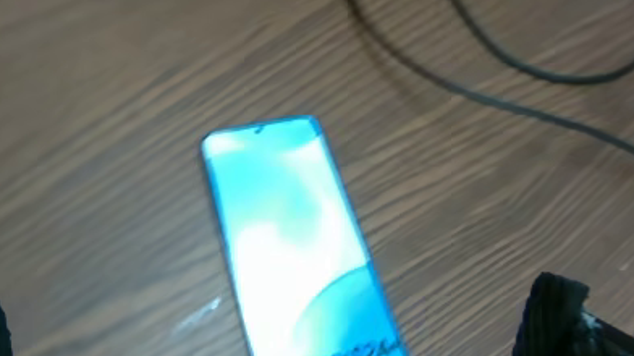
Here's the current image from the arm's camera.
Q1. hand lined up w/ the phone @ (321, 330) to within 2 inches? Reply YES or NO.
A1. NO

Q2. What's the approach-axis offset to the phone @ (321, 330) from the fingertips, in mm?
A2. 129 millimetres in the pointing direction.

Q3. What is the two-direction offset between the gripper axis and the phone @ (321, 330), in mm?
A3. You'd move 39 millimetres right and 128 millimetres down.

